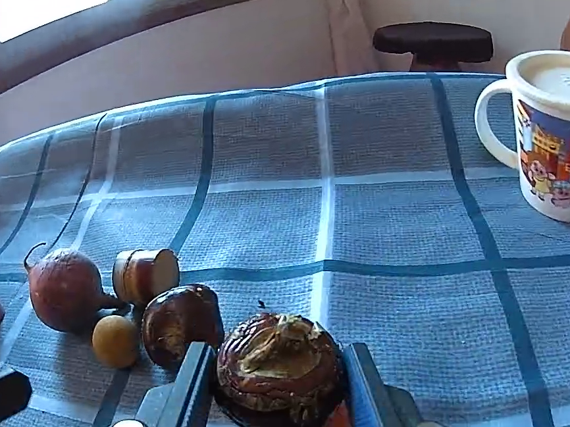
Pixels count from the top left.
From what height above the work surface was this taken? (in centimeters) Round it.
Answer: The camera is at 16 centimetres.
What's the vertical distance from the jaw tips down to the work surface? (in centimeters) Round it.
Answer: The drop is 5 centimetres.
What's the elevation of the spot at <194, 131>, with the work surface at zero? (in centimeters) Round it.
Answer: It's 4 centimetres up.
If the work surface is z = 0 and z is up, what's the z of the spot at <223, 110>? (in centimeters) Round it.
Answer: Its height is 5 centimetres.
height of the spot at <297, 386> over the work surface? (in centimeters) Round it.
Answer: Its height is 7 centimetres.
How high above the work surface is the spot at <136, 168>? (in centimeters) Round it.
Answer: It's 2 centimetres up.
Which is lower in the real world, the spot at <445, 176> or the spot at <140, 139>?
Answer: It's the spot at <445, 176>.
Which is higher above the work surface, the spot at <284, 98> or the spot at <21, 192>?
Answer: The spot at <284, 98> is higher.
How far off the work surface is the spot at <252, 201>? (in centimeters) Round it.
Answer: Its height is 0 centimetres.
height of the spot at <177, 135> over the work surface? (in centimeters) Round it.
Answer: It's 4 centimetres up.
